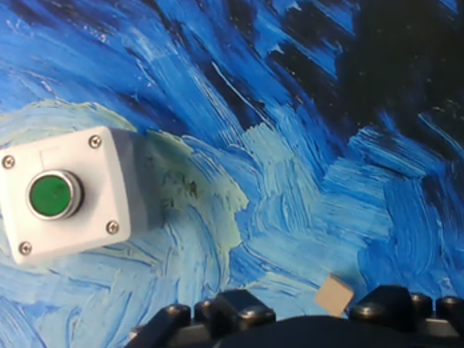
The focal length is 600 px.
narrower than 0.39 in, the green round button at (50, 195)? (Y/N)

N.

